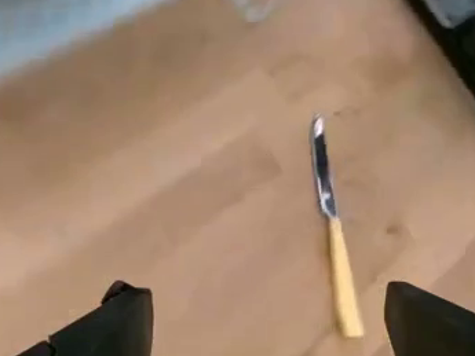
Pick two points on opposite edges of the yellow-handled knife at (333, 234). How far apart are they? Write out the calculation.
Real size ~ 20.8 cm
Edges: (312, 123), (353, 337)
Size in pixels = sqrt((353 - 312)**2 + (337 - 123)**2) = 218 px
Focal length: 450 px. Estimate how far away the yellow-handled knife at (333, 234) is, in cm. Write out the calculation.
Distance from the camera = focal length * real size / size in pixels = 450 * 20.8 / 218 = 42.9 cm
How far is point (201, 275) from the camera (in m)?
0.371
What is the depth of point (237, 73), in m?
0.427
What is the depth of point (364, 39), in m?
0.496
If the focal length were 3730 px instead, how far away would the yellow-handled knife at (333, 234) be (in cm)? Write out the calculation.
Distance from the camera = focal length * real size / size in pixels = 3730 * 20.8 / 218 = 355.9 cm
